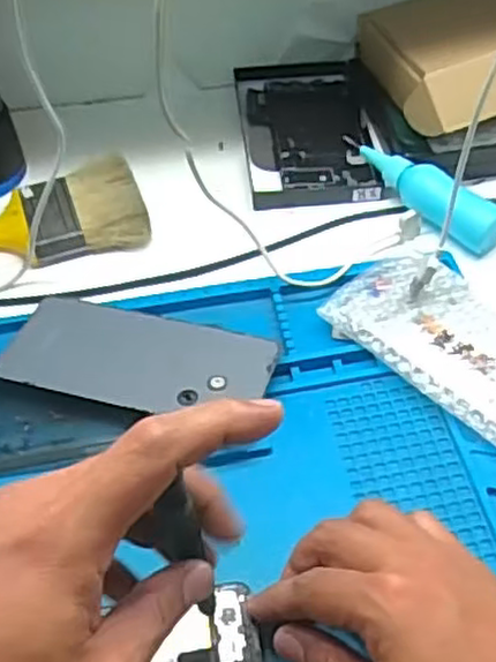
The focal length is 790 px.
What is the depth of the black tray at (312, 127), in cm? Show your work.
Edge pixels: (244, 145), (387, 145)
Physical size ≈ 11.8 cm
Apparent size = 387 − 244 = 143 px
Distance = focal length × physical size ÷ apparent size = 790 × 11.8 ÷ 143 = 65.2 cm
